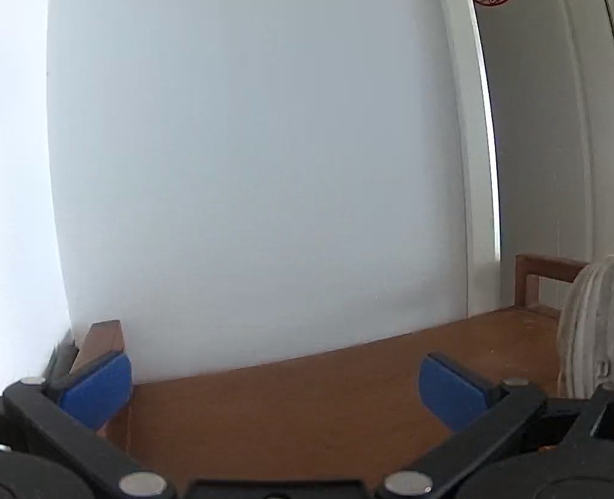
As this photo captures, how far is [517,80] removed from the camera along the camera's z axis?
4.320 ft

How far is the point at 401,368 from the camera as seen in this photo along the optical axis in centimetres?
51.5

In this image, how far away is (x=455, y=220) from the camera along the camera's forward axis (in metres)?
0.664

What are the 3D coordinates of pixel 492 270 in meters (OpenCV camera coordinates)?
(0.303, 0.034, 0.690)

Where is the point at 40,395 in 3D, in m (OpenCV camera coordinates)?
(-0.057, 0.032, 0.082)

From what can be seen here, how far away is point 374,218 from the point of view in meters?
0.623

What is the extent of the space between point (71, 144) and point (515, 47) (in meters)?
1.396

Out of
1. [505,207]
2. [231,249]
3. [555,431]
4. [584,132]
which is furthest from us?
[505,207]

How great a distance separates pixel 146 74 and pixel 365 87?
300 mm

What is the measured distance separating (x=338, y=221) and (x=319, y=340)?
16.5cm

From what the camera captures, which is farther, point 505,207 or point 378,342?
point 505,207

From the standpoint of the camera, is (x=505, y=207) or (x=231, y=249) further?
(x=505, y=207)

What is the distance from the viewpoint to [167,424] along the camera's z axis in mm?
415

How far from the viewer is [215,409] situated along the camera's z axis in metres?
0.445

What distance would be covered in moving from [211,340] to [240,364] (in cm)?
5.0

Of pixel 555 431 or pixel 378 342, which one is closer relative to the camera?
pixel 555 431

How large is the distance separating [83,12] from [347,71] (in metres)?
0.375

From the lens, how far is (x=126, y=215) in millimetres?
527

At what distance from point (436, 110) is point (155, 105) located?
404 millimetres

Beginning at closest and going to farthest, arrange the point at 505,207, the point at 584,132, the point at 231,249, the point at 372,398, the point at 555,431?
the point at 555,431 → the point at 372,398 → the point at 231,249 → the point at 584,132 → the point at 505,207

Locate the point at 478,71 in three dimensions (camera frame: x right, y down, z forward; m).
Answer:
(0.280, -0.286, 0.650)

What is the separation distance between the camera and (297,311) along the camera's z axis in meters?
0.598

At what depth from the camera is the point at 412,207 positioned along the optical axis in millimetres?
640
